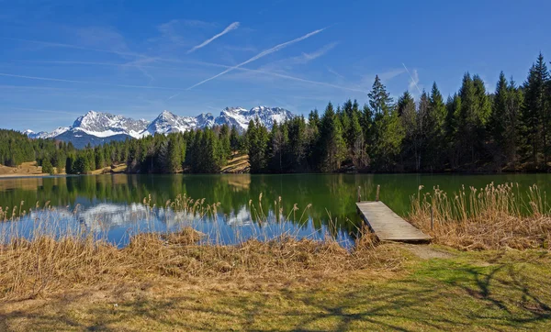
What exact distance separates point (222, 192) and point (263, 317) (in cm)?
3117

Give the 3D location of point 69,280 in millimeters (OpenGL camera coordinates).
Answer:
(-4157, -2305, -6938)

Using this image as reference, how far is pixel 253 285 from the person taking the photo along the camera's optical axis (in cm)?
646

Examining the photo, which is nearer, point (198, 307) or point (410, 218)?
point (198, 307)

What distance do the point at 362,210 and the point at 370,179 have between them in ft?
100

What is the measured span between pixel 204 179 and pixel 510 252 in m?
57.1

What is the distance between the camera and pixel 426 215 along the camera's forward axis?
13.0 m

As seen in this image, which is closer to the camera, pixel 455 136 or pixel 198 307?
pixel 198 307

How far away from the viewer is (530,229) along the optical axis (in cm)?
1036

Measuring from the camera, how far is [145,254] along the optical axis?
890cm

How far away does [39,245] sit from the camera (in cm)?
855

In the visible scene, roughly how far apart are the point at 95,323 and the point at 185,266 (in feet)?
10.6

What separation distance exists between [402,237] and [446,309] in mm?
5959

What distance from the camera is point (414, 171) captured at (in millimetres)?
59438

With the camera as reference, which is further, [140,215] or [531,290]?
[140,215]

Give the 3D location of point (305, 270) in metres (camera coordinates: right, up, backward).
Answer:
(0.66, -2.30, -7.59)

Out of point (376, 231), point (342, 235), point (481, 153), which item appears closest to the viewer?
point (376, 231)

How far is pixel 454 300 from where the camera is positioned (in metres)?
5.30

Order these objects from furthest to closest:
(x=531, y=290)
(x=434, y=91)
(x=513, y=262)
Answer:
(x=434, y=91) → (x=513, y=262) → (x=531, y=290)

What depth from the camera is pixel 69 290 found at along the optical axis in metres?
6.40

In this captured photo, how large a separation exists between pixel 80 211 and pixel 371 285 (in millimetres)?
22426

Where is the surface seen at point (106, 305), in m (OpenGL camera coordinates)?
(-2.69, -2.23, -5.47)

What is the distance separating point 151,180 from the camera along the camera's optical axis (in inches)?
2653
